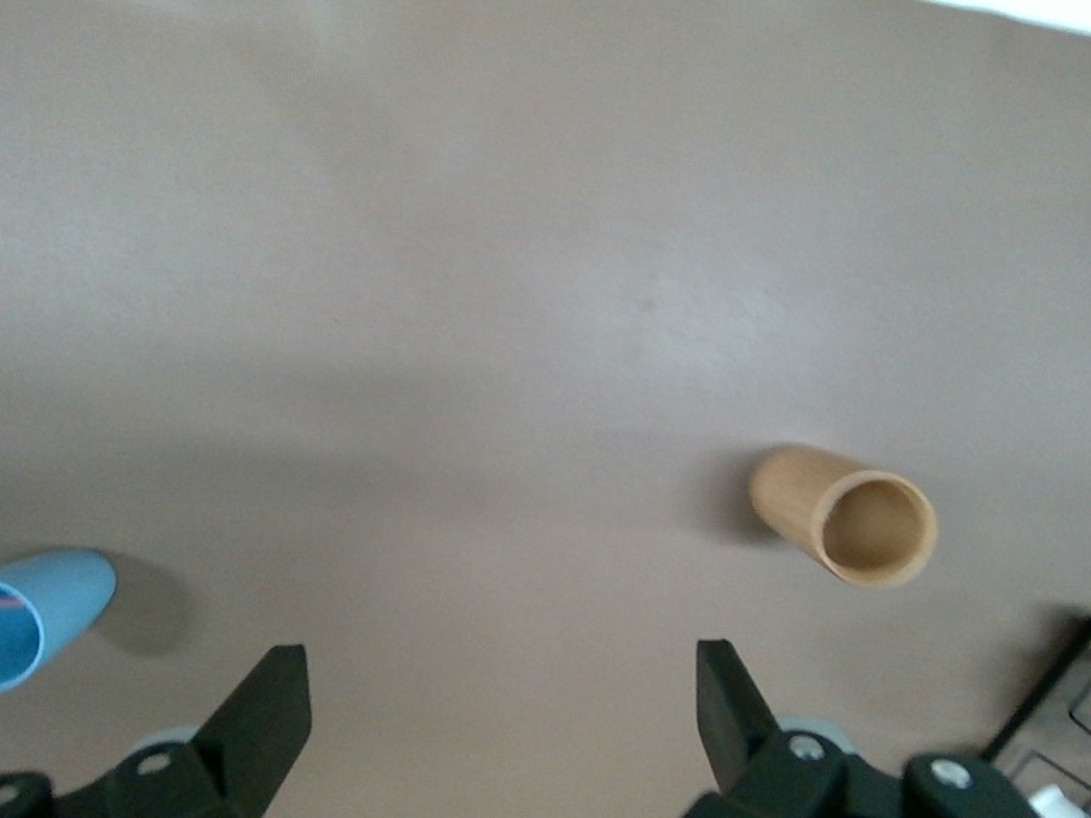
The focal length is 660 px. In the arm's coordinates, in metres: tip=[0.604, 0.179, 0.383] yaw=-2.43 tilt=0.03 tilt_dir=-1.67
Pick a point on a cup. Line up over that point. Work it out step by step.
Cup: at (43, 614)
Spot straight below the gripper: (521, 442)
Offset right in the image ≈ -0.324 m
Offset up in the image ≈ -0.098 m
Image right, in the arm's axes = (cos(yaw), sin(yaw)) = (cos(-2.43), sin(-2.43)) = (-0.757, -0.653)
Image up, in the arm's axes = (-sin(yaw), cos(yaw)) = (0.653, -0.757)
Move = offset right × image right + offset up × image up = -0.324 × (-0.757, -0.653) + (-0.098) × (0.653, -0.757) = (0.181, 0.286) m
New position = tip + move = (0.604, 0.179) + (0.181, 0.286) = (0.785, 0.465) m
Distance to move = √(0.181² + 0.286²) = 0.338 m
Lined up already (within 0.02 m)? 0.338 ≥ 0.02, so no
